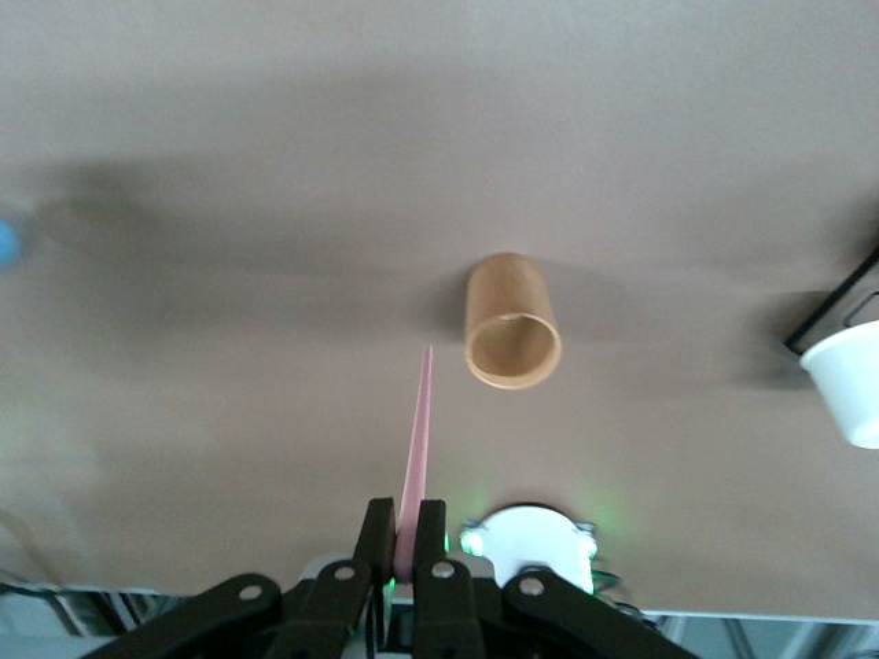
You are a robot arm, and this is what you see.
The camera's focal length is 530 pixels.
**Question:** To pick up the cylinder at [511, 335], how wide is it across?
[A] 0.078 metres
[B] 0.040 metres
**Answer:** [A]

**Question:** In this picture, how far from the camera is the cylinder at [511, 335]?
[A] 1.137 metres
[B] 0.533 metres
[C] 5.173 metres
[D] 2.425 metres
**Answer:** [B]

